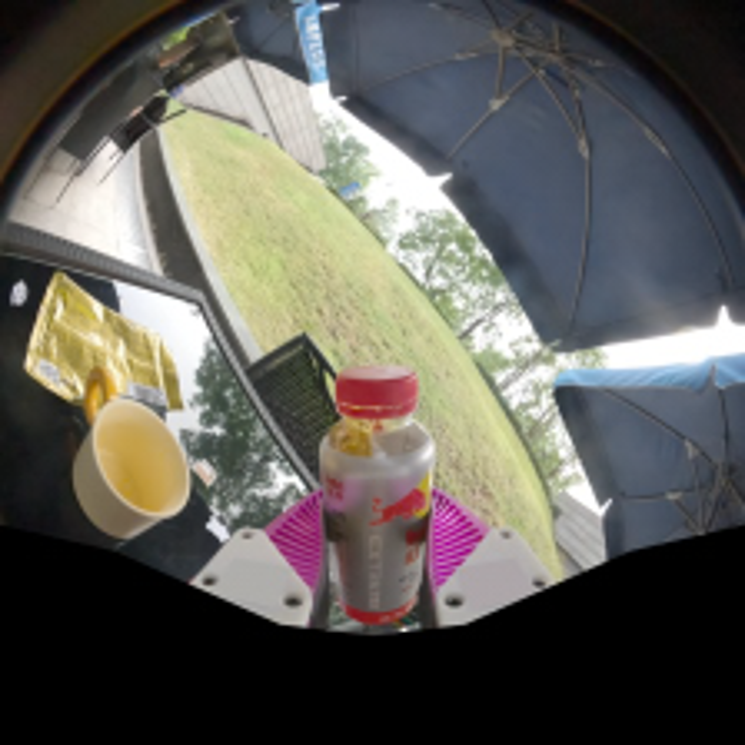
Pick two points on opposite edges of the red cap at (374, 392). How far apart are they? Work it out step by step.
True size ≈ 3.1 cm
Opposite edges: (337, 392), (417, 392)
Size in pixels = 417 − 337 = 80 px
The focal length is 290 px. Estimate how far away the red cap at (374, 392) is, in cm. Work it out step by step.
Distance from the camera = focal length × true size ÷ size in pixels = 290 × 3.1 ÷ 80 = 11.2 cm
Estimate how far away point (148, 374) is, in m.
0.281
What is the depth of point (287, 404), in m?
0.821
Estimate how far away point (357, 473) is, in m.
0.105
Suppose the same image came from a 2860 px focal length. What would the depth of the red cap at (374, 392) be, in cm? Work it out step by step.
Distance from the camera = focal length × true size ÷ size in pixels = 2860 × 3.1 ÷ 80 = 110.8 cm
